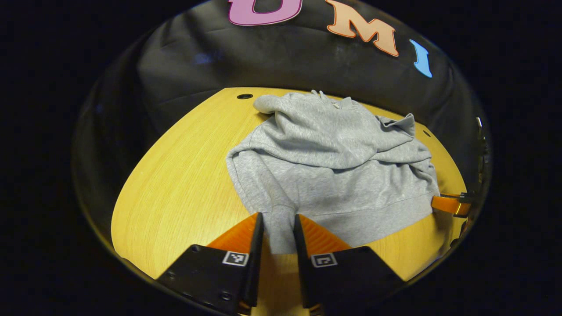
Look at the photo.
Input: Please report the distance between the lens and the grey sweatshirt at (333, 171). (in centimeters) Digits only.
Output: 19.7
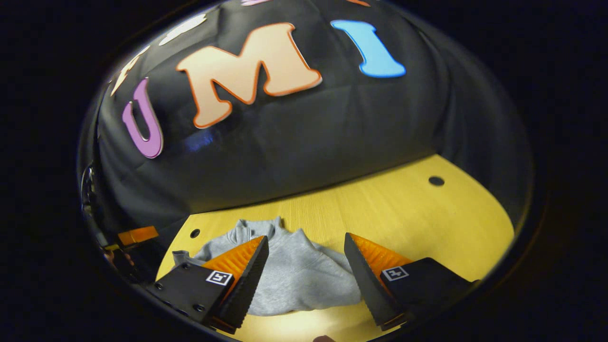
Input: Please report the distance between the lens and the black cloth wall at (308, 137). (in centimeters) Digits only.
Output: 40.8
